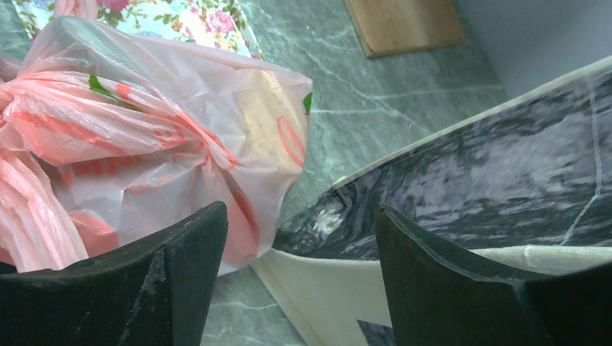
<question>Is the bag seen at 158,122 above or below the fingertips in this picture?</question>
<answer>above</answer>
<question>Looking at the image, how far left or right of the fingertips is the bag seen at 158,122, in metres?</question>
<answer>left 0.084m</answer>
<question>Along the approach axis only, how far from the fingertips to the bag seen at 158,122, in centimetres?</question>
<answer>5.6cm</answer>
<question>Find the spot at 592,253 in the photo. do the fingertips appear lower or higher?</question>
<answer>higher</answer>
